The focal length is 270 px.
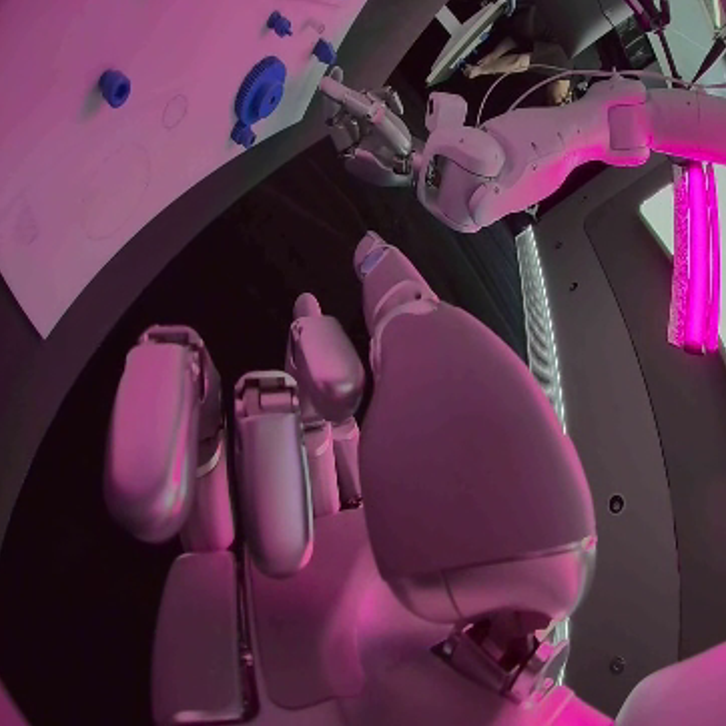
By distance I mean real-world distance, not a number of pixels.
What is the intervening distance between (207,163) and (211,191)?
0.225 feet

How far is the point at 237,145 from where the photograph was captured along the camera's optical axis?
0.249 meters

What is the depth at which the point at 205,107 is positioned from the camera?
16.1 cm

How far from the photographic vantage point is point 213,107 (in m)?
0.170

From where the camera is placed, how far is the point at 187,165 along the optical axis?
19.4cm

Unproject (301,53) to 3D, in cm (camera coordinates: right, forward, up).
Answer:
(-7.2, 21.3, 26.6)

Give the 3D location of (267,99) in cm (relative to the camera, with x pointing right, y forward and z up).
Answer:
(-9.5, 20.1, 19.9)

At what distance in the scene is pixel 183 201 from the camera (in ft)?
0.781

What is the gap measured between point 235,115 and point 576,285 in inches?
89.73

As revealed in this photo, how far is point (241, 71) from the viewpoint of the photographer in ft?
0.540

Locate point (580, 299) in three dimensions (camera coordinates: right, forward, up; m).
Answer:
(1.582, 1.552, 0.358)

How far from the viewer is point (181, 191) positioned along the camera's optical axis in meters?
0.211

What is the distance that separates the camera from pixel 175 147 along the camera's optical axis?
6.45 inches

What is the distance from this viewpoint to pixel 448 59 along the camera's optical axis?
1.063m
